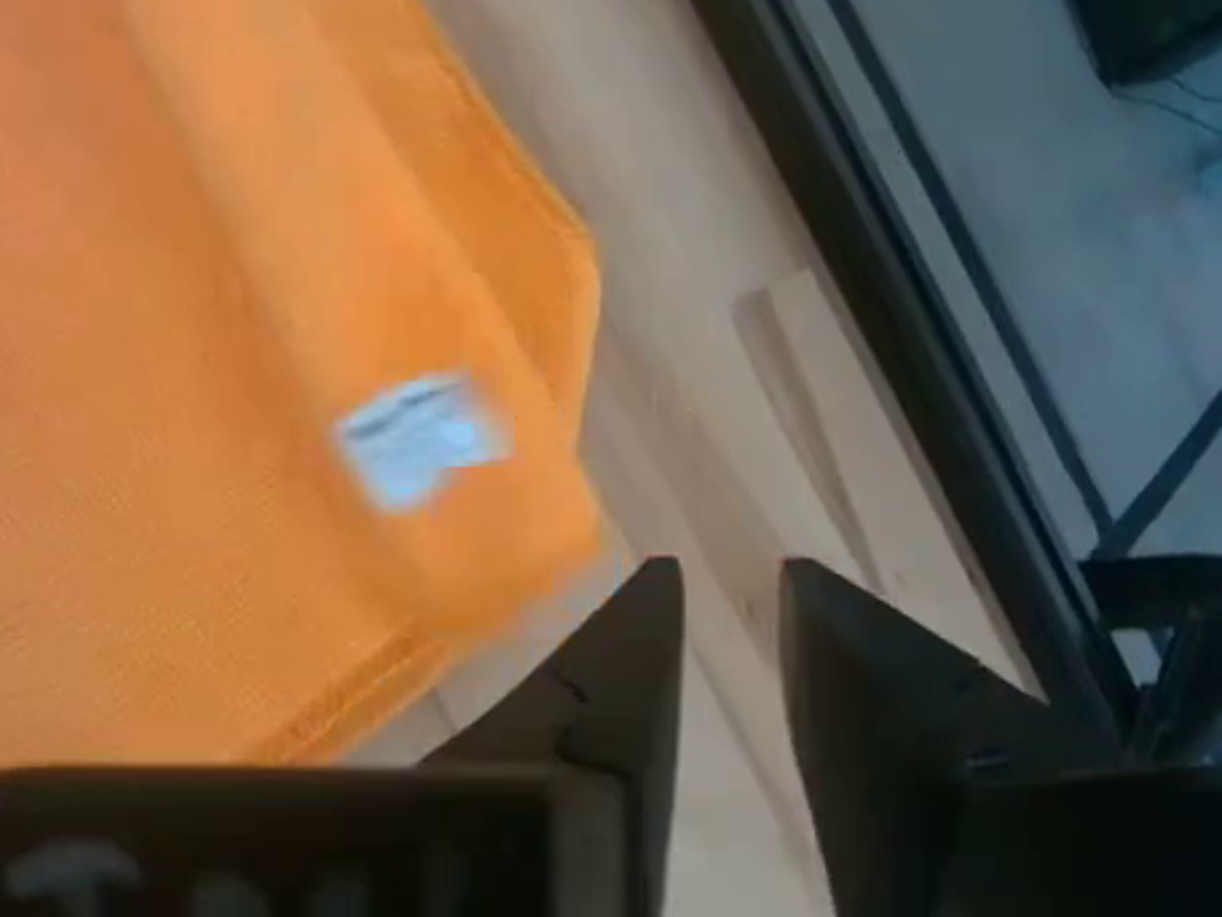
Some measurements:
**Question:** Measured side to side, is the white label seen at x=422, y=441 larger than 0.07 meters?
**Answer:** no

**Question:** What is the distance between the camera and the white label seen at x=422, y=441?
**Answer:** 170 millimeters

